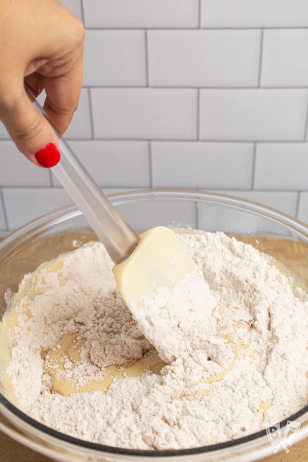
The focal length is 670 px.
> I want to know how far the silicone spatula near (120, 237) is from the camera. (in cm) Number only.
56.5
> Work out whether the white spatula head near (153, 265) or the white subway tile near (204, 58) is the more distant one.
white subway tile
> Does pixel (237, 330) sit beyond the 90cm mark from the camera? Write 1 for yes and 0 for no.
0
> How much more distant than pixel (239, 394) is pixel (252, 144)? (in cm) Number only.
34.2
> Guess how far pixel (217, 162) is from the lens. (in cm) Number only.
86.3
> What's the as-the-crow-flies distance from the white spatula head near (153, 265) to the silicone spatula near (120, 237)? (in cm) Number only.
3.7
